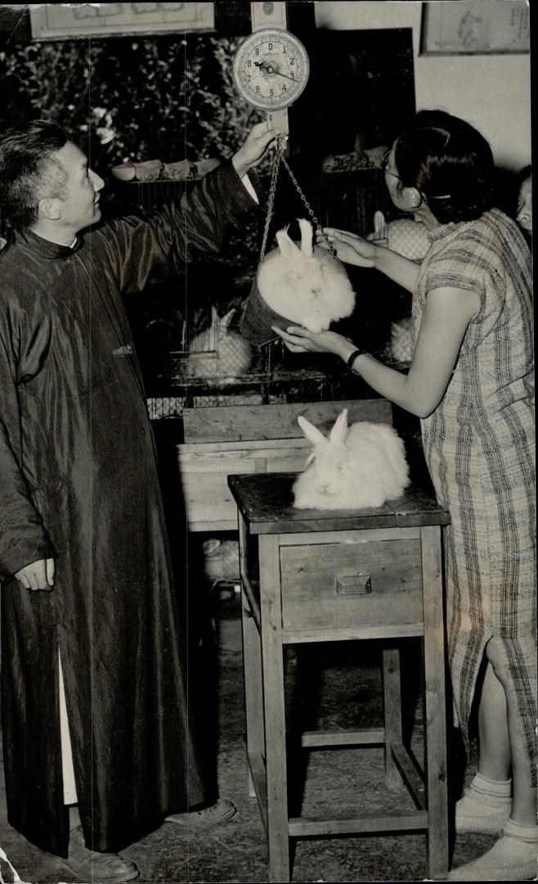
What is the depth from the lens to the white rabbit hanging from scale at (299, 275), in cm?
241.0
